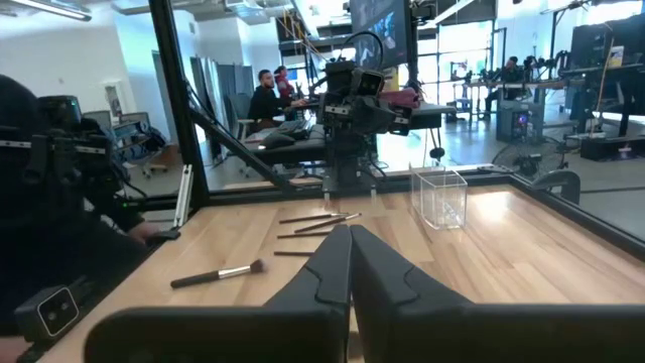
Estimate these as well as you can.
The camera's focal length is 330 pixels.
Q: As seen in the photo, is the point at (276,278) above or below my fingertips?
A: below
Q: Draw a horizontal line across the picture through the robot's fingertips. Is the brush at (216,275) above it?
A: no
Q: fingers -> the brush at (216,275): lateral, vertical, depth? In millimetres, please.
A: left 160 mm, then down 234 mm, then forward 299 mm
